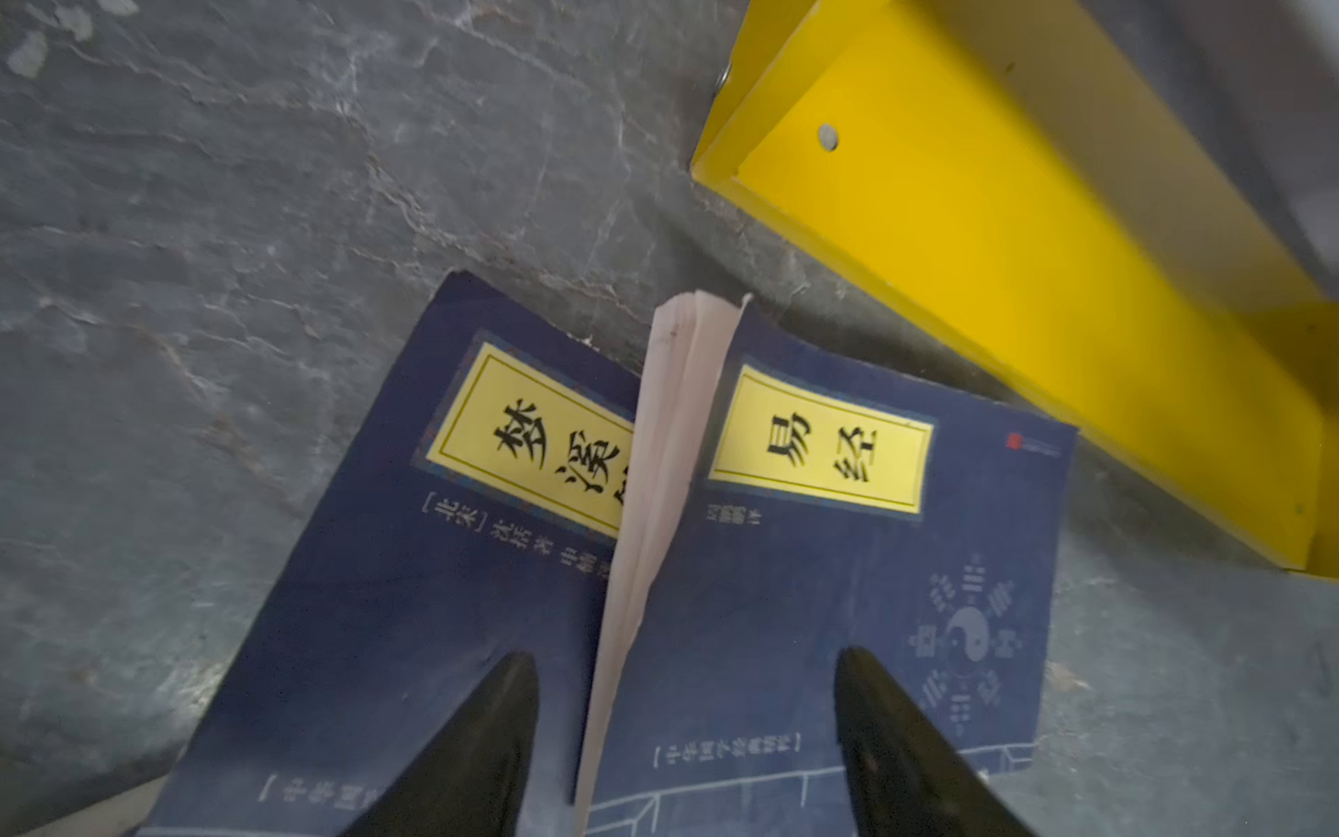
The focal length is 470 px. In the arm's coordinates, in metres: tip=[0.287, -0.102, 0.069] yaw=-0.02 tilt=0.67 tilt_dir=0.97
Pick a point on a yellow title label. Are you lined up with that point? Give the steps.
Yellow title label: pixel (802, 443)
Going straight down, the gripper lands at: (634, 641)
Offset right in the picture: about 0.054 m
Offset up in the picture: about 0.046 m
Picture right, in the arm's axes = (cos(yaw), sin(yaw)) = (cos(-0.02), sin(-0.02)) = (1.000, -0.020)
Picture up, in the arm's axes = (-sin(yaw), cos(yaw)) = (0.020, 1.000)
Move = offset right * picture right + offset up * picture up = 0.054 * (1.000, -0.020) + 0.046 * (0.020, 1.000) = (0.055, 0.045) m
Target = tip + move = (0.287, -0.102) + (0.055, 0.045) = (0.342, -0.057) m
Length of the move = sqrt(0.055^2 + 0.045^2) = 0.071 m
Lined up (within 0.02 m)? 0.071 >= 0.02, so no
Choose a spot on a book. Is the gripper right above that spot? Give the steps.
Book: pixel (844, 498)
Going straight down, the gripper lands at: (634, 641)
Offset right in the picture: about 0.071 m
Offset up in the picture: about 0.030 m
Picture right, in the arm's axes = (cos(yaw), sin(yaw)) = (cos(-0.02), sin(-0.02)) = (1.000, -0.020)
Picture up, in the arm's axes = (-sin(yaw), cos(yaw)) = (0.020, 1.000)
Move = offset right * picture right + offset up * picture up = 0.071 * (1.000, -0.020) + 0.030 * (0.020, 1.000) = (0.072, 0.029) m
Target = tip + move = (0.287, -0.102) + (0.072, 0.029) = (0.359, -0.073) m
Length of the move = sqrt(0.072^2 + 0.029^2) = 0.078 m
Lined up (within 0.02 m)? 0.078 >= 0.02, so no
